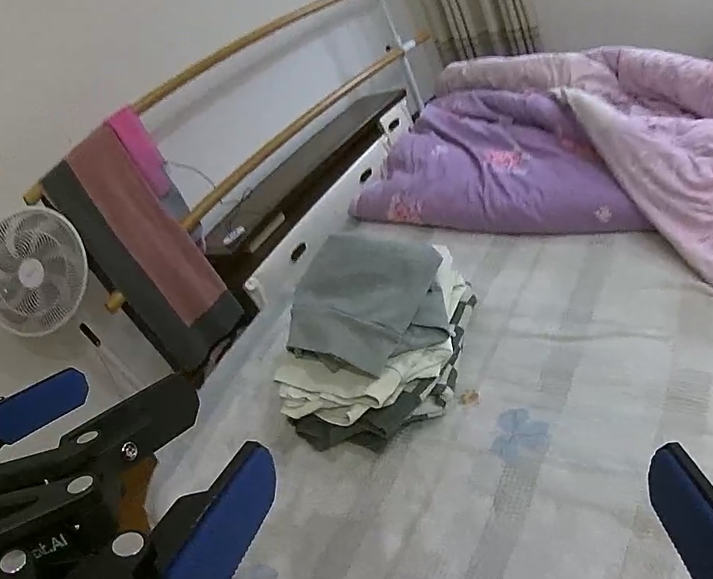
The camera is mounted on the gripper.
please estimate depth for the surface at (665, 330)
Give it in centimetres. 66.2 centimetres
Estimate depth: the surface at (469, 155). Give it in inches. 46.5 inches
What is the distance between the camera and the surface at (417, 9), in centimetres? 307.0 centimetres
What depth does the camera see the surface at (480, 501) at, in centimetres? 60.6 centimetres
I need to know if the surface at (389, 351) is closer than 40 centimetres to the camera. no
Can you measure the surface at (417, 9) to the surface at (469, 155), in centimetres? 255.7 centimetres
